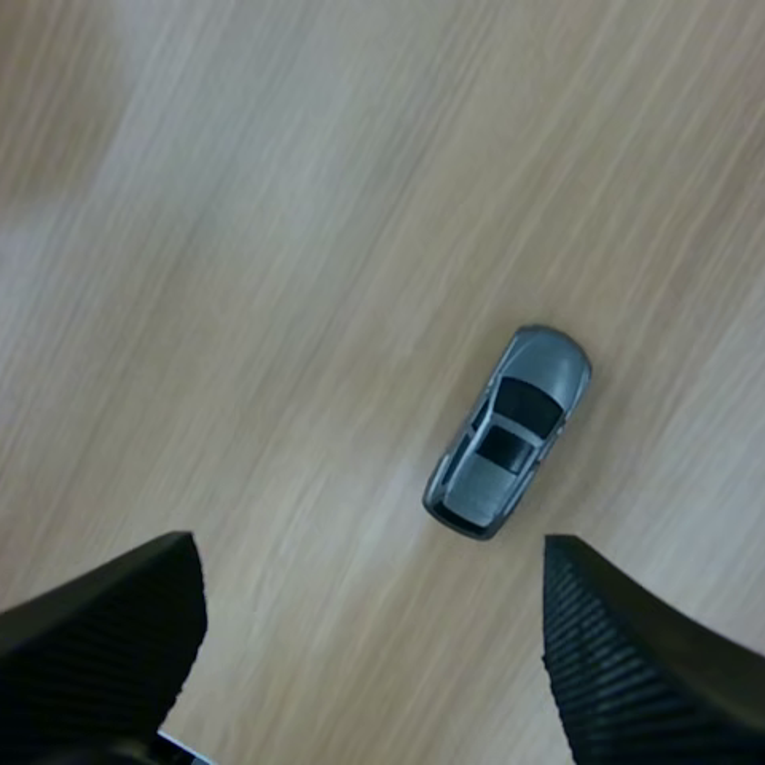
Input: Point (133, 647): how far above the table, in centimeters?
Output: ~11.6 centimetres
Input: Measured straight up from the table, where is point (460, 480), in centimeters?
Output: ~2.0 centimetres
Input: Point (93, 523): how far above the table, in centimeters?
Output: ~0.0 centimetres
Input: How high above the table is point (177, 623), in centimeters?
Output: ~10.3 centimetres
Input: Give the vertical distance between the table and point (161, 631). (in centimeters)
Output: ~10.8 centimetres
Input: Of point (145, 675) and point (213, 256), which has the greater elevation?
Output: point (145, 675)
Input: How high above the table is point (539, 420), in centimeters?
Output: ~1.8 centimetres
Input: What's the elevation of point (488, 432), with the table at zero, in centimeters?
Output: ~2.1 centimetres
